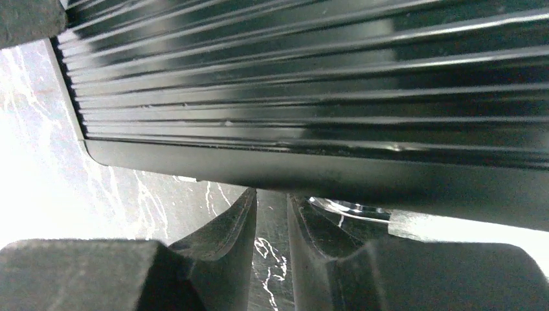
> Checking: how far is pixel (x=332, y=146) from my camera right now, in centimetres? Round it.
6 cm.
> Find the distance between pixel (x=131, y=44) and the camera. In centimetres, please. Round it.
9 cm.
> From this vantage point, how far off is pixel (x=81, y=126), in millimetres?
117 mm.
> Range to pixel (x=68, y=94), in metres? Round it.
0.11 m.
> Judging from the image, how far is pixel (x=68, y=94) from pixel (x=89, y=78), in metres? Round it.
0.02 m.
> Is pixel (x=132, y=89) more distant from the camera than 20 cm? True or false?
False.
